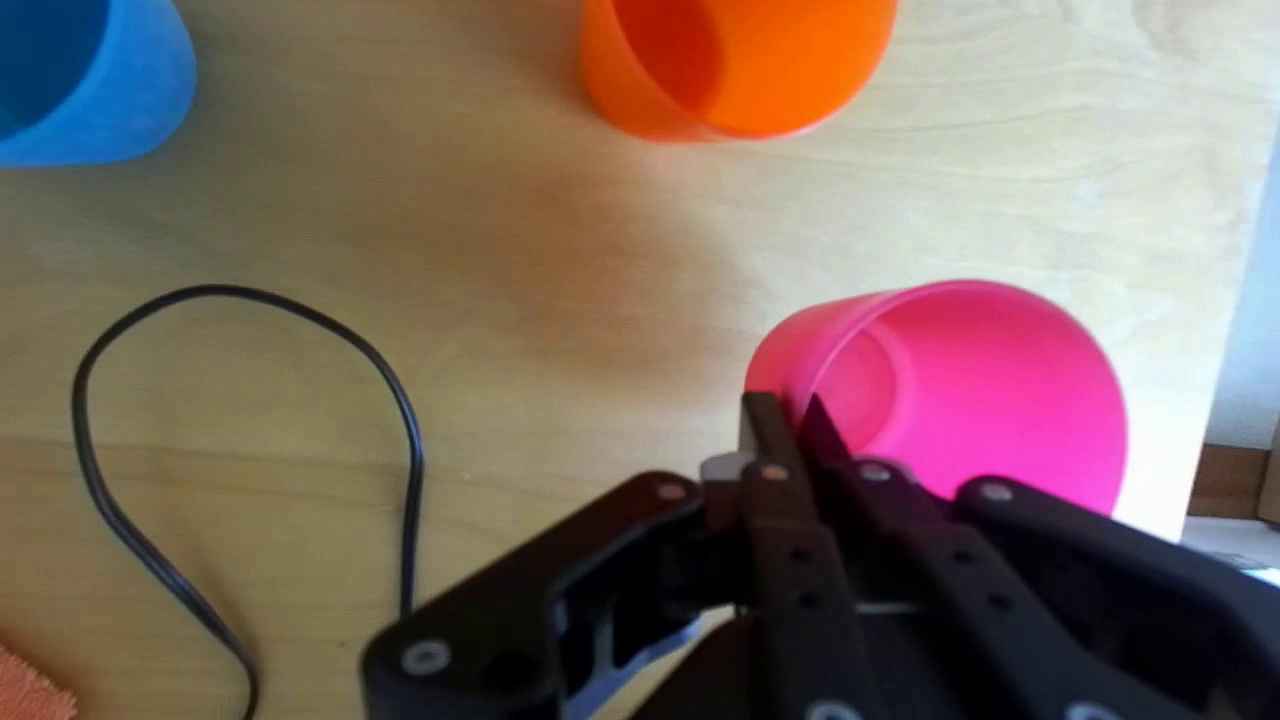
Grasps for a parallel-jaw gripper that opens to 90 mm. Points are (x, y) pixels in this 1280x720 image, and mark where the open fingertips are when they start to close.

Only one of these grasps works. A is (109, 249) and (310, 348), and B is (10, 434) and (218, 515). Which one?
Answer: B

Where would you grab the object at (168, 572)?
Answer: [[16, 331], [173, 402]]

